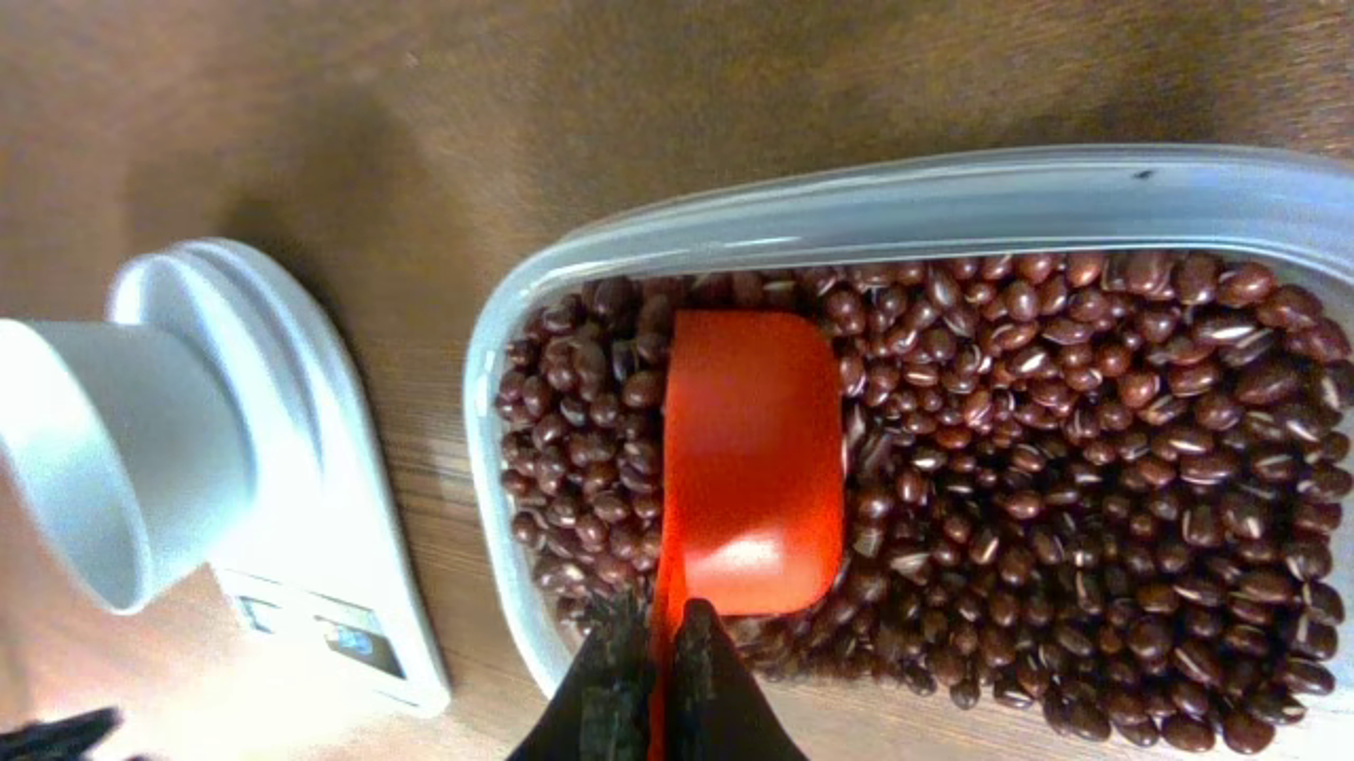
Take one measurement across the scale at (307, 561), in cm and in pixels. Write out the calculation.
Actual size ≈ 21.9 cm
Edge pixels: (189, 241), (375, 691)
Size in the image = sqrt((375 - 189)^2 + (691 - 241)^2) = 487 px
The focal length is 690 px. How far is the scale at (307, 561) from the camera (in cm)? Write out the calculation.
Depth = focal length * actual size / size in the image = 690 * 21.9 / 487 = 31.0 cm
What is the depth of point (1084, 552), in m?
0.130
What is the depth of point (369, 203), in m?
0.259
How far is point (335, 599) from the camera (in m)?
0.311
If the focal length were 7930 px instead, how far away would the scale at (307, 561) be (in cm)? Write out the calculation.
Depth = focal length * actual size / size in the image = 7930 * 21.9 / 487 = 356.6 cm
